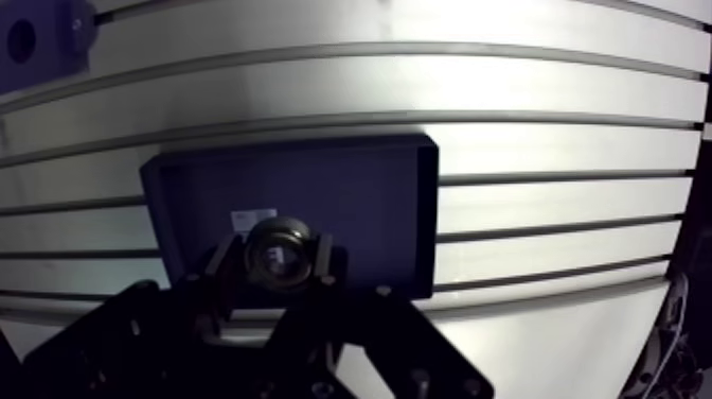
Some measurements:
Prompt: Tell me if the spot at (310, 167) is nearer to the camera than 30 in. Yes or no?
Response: Yes

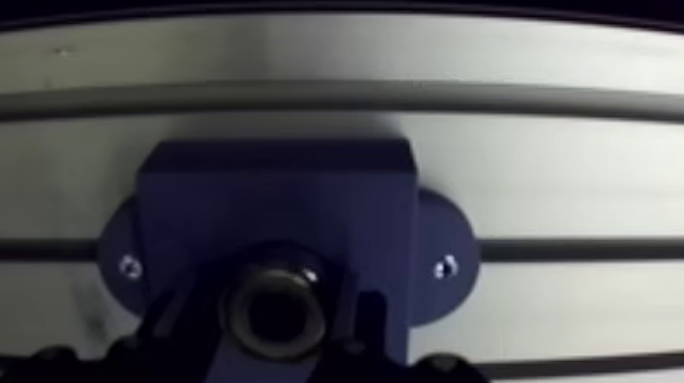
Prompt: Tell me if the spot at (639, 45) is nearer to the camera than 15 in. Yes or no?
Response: Yes

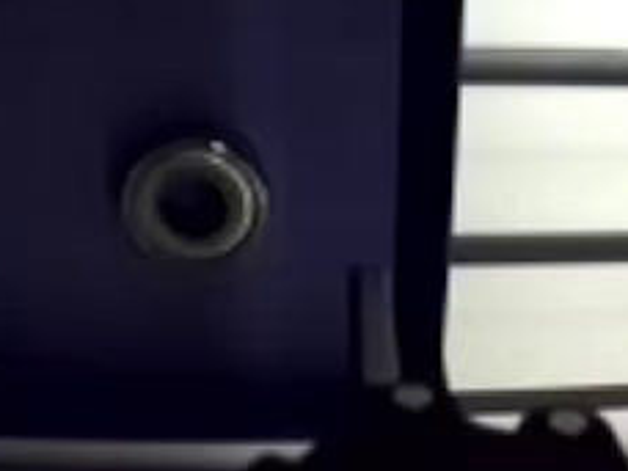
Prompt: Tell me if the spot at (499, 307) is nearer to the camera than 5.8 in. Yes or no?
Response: No

